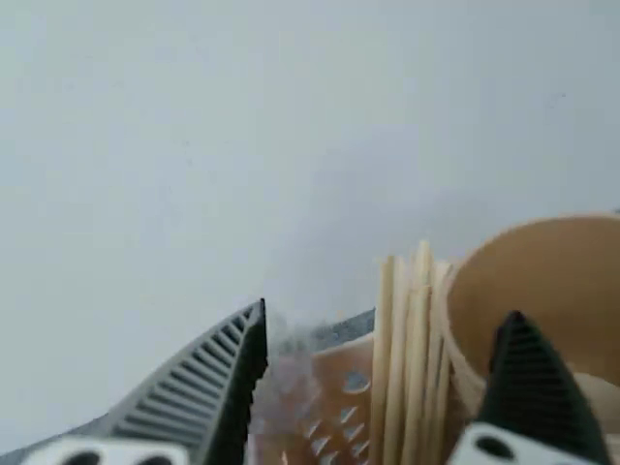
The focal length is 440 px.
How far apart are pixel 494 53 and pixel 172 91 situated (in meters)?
0.189

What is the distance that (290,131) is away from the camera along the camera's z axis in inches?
10.50

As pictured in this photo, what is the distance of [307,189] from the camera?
0.298m

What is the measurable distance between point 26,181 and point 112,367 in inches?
6.77

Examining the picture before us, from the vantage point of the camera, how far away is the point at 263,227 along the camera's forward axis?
0.310 m

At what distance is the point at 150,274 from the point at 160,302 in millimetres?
29

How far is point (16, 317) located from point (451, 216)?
0.326 meters

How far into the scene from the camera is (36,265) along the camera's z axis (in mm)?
286

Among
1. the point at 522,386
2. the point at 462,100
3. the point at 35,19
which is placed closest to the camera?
the point at 522,386

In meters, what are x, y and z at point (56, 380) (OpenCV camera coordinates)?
(-0.203, 0.116, 0.352)

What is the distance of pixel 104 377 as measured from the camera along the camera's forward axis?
355mm

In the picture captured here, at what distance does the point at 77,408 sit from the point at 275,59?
315mm

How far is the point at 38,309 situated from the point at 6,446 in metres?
0.144

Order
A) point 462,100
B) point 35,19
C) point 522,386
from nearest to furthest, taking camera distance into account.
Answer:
point 522,386
point 35,19
point 462,100

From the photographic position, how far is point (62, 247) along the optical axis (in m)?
0.282

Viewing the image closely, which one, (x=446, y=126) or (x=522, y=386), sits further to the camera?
(x=446, y=126)

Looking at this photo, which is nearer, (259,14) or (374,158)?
(259,14)

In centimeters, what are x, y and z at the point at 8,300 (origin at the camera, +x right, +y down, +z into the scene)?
(-20.6, 4.4, 29.9)

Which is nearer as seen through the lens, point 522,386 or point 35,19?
point 522,386

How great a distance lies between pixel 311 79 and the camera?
249 millimetres

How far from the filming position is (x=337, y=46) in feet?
0.790

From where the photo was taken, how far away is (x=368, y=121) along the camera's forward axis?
0.274 m

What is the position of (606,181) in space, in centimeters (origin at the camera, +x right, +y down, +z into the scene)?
(23.1, -4.2, 34.0)
